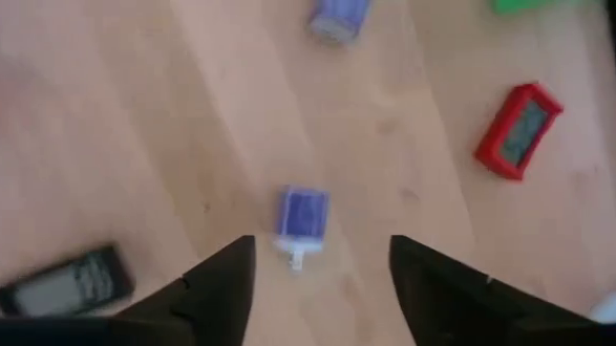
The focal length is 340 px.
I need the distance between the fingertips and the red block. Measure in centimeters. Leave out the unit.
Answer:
22.2
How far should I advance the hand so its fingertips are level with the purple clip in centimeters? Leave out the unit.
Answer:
10.5
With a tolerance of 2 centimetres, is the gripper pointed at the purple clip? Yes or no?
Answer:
No
